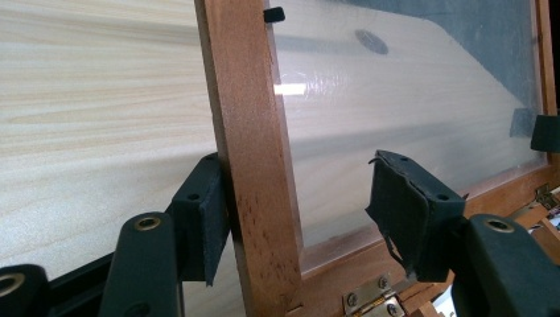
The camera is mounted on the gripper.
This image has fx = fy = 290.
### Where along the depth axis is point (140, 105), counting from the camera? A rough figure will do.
approximately 174 millimetres

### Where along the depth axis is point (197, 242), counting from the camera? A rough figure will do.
approximately 69 millimetres

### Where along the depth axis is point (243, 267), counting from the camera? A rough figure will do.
approximately 80 millimetres

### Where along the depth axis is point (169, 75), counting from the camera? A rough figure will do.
approximately 197 millimetres

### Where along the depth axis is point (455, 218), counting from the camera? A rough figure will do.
approximately 68 millimetres

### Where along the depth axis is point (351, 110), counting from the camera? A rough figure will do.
approximately 257 millimetres

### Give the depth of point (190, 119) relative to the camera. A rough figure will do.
approximately 183 millimetres

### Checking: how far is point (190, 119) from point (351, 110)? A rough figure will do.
approximately 143 millimetres

